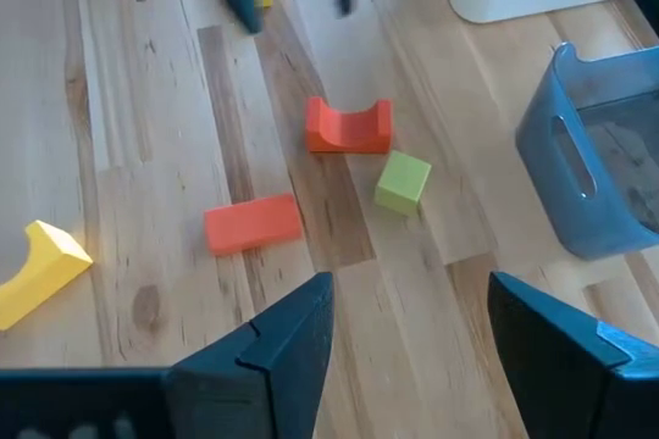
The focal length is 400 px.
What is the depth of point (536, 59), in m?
0.354
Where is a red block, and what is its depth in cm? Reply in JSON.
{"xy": [255, 223], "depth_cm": 26.4}
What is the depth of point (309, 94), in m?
0.319
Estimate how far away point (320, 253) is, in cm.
27.7
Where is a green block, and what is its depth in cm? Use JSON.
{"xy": [404, 176], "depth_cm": 27.1}
